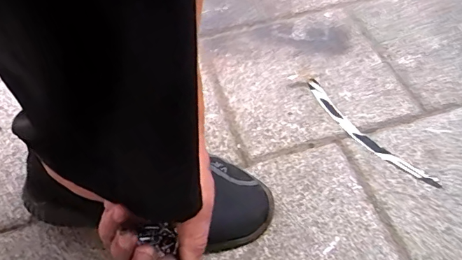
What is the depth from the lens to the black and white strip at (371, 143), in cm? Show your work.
Opposite edges: (307, 79), (440, 188)
Physical size parallel to the image plane: about 21.6 cm
Apparent size = sqrt((440 - 307)^2 + (188 - 79)^2) = 172 px
Focal length: about 430 px
Distance from the camera = focal length * physical size / apparent size = 430 * 21.6 / 172 = 54.0 cm
